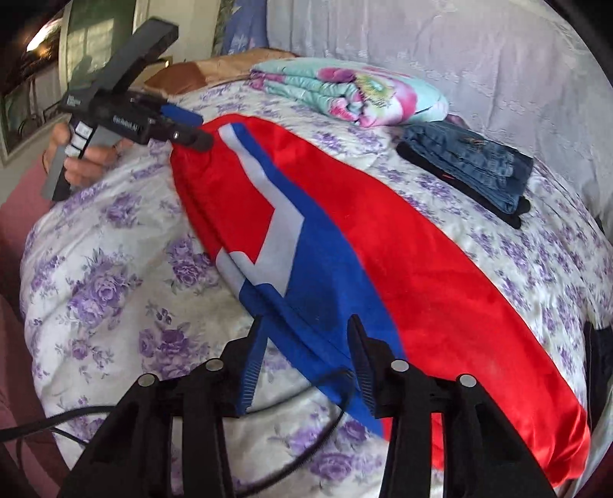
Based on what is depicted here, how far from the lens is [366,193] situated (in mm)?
219

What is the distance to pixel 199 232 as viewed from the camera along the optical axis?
0.573 ft

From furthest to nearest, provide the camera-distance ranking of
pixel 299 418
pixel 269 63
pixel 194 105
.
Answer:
pixel 269 63 → pixel 194 105 → pixel 299 418

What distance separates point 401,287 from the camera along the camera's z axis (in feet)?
0.579

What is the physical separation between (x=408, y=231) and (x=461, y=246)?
85 mm

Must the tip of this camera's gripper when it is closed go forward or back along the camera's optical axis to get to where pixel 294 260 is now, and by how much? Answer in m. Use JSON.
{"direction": "forward", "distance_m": 0.039}

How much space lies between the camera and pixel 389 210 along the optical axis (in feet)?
0.691

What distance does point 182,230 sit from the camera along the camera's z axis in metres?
0.174

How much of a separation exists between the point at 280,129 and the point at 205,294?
21.6 centimetres

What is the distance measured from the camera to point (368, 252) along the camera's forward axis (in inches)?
7.51

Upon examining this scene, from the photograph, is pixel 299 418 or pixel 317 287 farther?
pixel 317 287

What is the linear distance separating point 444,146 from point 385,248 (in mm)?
264

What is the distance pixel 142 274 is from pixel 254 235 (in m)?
0.093

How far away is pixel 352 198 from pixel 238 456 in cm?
21.9

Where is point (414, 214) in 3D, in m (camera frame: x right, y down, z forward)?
(0.106, -0.047, 0.215)

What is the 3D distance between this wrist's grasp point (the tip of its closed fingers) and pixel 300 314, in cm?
1.8

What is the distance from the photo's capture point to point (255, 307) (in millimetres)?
146

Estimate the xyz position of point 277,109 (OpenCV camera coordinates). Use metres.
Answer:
(-0.060, -0.302, 0.397)

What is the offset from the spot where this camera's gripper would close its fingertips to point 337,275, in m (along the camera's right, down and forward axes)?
(0.019, -0.027, 0.034)

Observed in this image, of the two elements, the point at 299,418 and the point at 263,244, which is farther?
the point at 263,244

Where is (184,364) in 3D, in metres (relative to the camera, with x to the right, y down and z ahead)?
(-0.073, 0.061, 0.117)

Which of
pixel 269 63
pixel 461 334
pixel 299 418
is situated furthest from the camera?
pixel 269 63

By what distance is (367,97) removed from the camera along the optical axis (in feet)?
1.103

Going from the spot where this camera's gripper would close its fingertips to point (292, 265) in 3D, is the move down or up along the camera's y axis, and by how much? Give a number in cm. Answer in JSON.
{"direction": "up", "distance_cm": 3.3}

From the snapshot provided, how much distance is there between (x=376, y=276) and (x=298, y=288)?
65mm

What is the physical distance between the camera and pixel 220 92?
0.442 m
